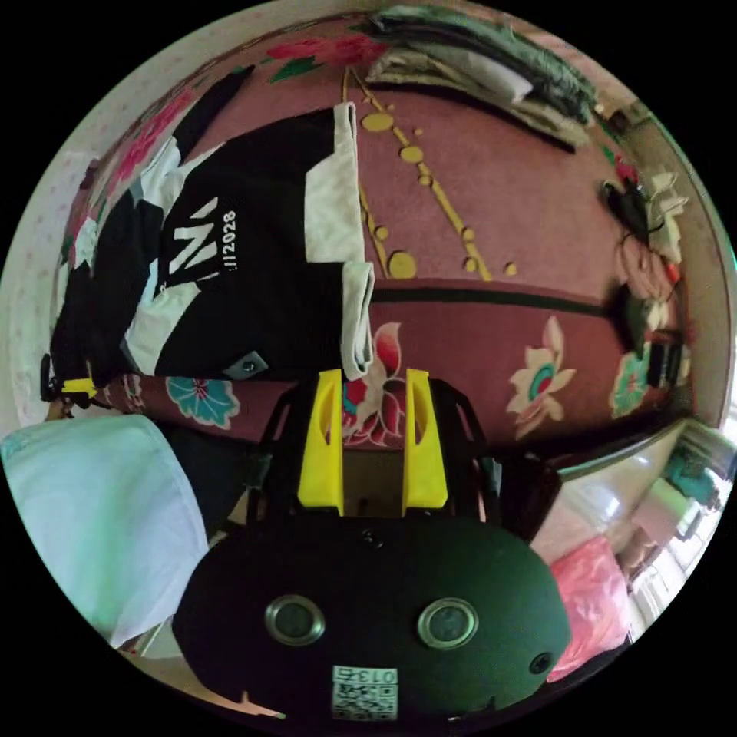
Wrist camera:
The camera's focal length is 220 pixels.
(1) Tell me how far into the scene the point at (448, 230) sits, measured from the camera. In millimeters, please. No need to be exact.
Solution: approximately 235 mm
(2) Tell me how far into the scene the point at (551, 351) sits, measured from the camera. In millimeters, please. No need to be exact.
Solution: approximately 261 mm
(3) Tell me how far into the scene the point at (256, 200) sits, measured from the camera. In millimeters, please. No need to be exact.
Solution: approximately 220 mm
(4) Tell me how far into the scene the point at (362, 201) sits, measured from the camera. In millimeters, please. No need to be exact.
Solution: approximately 236 mm
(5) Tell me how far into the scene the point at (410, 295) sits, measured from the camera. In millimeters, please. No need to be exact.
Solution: approximately 261 mm
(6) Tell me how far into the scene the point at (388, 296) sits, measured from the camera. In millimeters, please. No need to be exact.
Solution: approximately 264 mm
